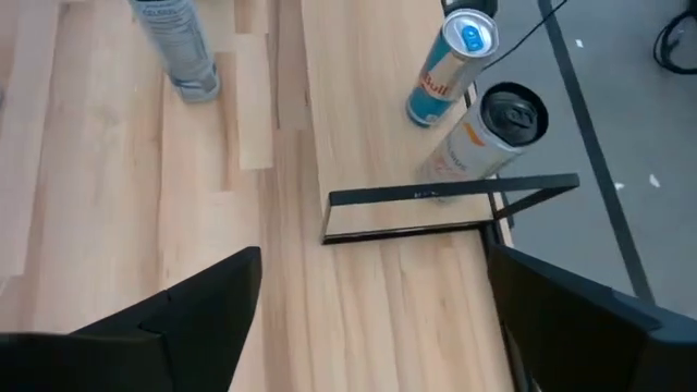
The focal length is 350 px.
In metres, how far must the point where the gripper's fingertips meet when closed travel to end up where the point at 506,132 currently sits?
0.201

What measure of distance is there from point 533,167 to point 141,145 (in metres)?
1.440

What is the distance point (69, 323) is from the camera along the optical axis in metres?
0.370

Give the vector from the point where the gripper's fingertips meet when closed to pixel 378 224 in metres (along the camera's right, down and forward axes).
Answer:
(0.026, 0.012, 0.283)

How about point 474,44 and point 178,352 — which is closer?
point 178,352

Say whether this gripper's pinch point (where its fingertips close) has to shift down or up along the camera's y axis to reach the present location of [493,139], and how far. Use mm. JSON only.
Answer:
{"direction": "up", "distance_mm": 62}

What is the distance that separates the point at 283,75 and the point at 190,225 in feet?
0.769

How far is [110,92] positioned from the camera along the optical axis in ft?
1.476

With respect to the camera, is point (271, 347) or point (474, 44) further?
point (271, 347)

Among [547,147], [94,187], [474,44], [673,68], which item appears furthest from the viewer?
[673,68]

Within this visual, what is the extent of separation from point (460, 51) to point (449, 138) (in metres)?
0.076

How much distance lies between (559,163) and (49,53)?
162.7cm

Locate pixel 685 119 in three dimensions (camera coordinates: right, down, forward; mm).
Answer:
(1553, -359, 1600)

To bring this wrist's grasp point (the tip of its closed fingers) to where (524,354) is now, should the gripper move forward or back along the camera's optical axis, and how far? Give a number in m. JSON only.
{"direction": "back", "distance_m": 0.020}

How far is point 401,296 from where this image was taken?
0.418 m

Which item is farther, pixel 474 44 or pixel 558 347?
pixel 474 44

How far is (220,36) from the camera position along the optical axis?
19.36 inches

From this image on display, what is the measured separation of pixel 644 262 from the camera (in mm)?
1370

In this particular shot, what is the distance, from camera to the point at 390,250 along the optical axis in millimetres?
432

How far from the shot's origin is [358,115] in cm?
42.8

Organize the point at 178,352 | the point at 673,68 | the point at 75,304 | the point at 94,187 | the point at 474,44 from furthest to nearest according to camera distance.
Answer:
the point at 673,68
the point at 94,187
the point at 75,304
the point at 474,44
the point at 178,352

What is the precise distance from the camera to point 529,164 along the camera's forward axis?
1447 millimetres

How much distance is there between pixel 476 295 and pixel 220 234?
0.316m

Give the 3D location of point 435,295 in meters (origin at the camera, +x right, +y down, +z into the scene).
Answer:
(0.107, 0.118, 0.423)

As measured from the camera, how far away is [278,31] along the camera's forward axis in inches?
19.87

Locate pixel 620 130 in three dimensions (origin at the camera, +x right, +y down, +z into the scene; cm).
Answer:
(121.5, -29.9, 154.6)

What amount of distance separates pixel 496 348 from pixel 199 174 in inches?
16.23
